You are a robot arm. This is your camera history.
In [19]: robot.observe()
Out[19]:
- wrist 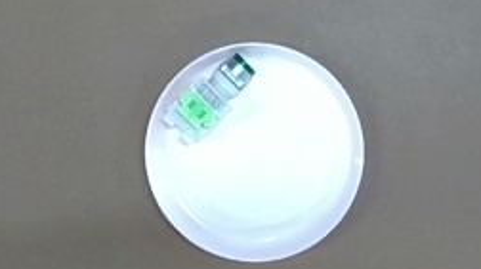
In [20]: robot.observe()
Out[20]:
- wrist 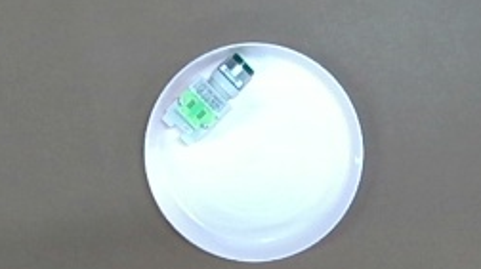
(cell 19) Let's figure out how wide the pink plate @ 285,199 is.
approximately 18.5 cm
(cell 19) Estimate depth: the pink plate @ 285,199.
approximately 64.3 cm
